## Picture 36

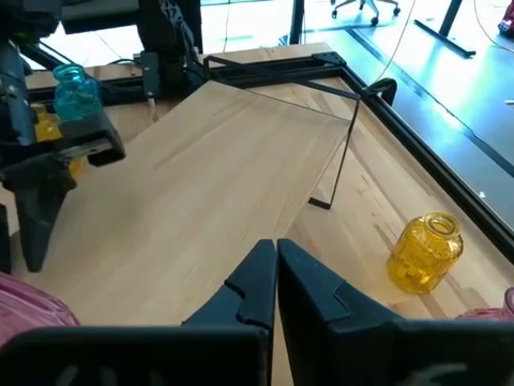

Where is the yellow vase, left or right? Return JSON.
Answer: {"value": "right"}
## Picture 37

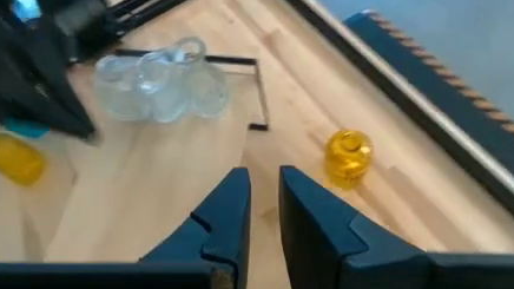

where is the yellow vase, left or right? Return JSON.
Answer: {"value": "right"}
